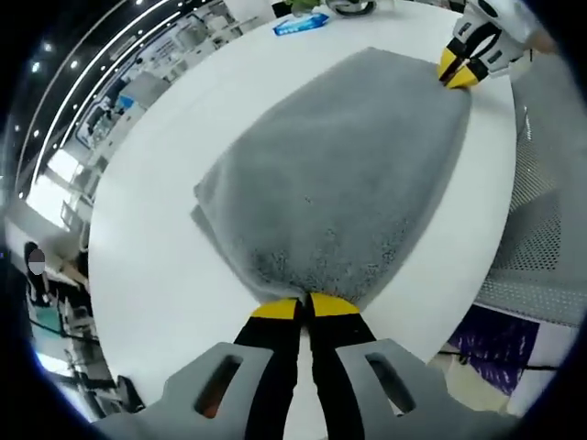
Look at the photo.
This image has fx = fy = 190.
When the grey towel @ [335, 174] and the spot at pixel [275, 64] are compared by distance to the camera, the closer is the grey towel @ [335, 174].
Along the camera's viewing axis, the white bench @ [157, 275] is 7.0 inches out.
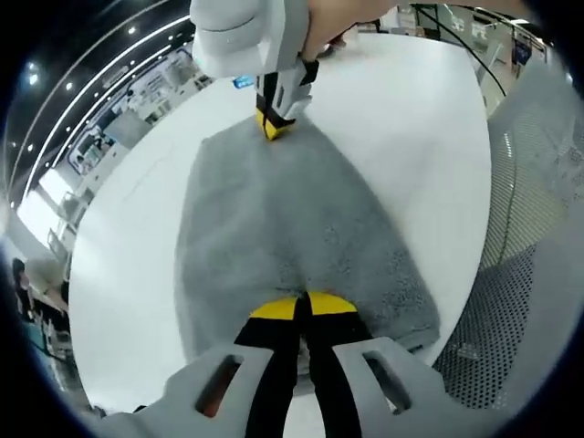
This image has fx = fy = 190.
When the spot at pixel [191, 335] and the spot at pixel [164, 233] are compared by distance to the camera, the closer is the spot at pixel [191, 335].
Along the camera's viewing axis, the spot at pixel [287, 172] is 7.1 inches out.
